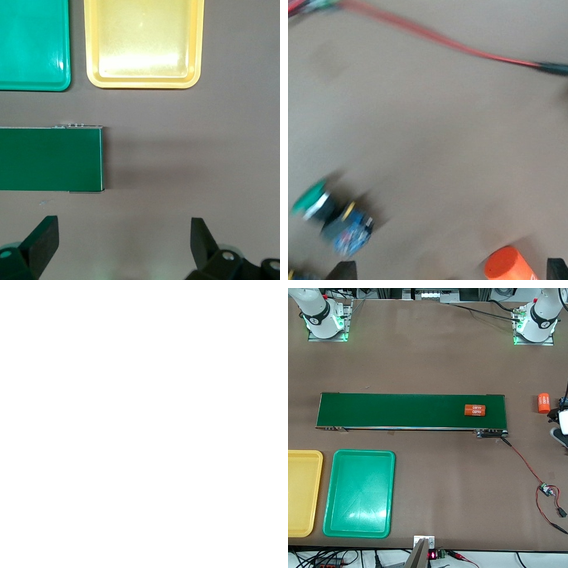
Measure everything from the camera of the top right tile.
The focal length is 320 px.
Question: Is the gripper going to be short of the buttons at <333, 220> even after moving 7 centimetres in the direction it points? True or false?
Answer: true

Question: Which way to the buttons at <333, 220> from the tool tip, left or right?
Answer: left

